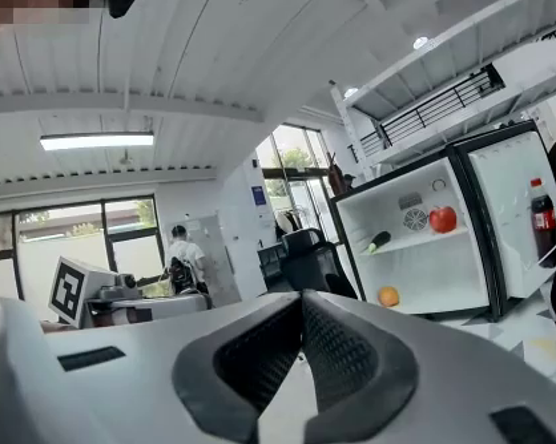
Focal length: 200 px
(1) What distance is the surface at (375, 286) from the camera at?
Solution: That's 0.678 m.
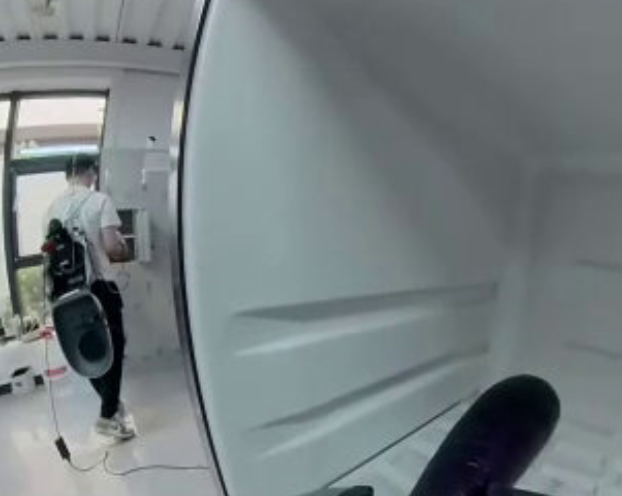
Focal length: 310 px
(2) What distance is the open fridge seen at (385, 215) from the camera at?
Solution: That's 0.125 m.
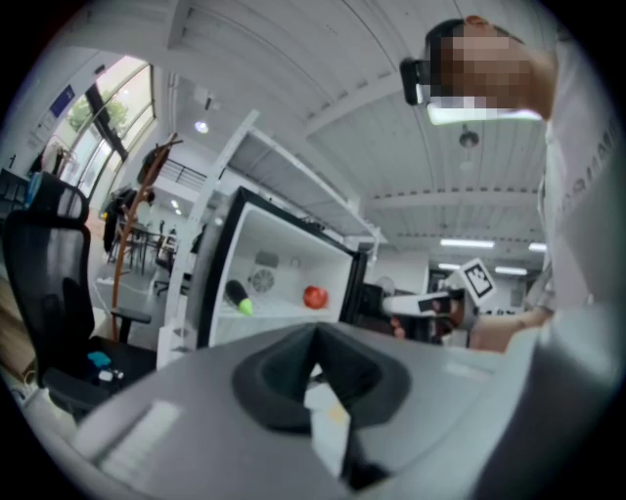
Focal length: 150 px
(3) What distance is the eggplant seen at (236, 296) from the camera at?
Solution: That's 0.285 m.
